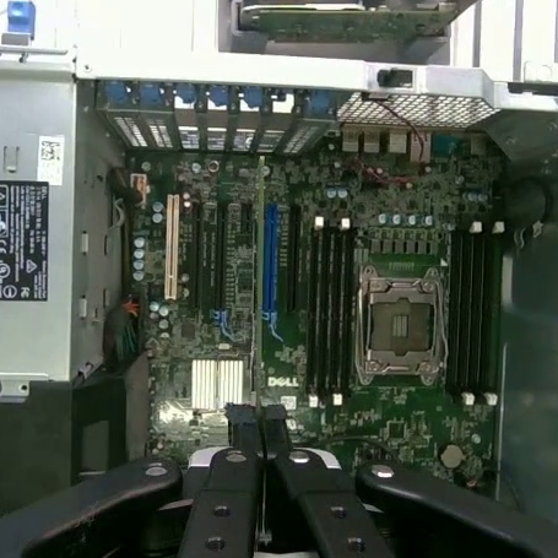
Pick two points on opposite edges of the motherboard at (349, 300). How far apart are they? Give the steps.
Real span ≈ 31.5 cm
Opposite edges: (133, 292), (496, 307)
Span in the image = √((496 − 133)² + (307 − 292)²) = 363 px
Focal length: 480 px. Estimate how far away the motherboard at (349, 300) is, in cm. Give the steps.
Distance = focal length × real span / span in the image = 480 × 31.5 / 363 = 41.7 cm
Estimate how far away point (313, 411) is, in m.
0.419
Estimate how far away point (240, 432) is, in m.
0.129
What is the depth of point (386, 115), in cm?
36.0
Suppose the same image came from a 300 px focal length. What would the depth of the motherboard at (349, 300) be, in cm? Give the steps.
Distance = focal length × real span / span in the image = 300 × 31.5 / 363 = 26.0 cm
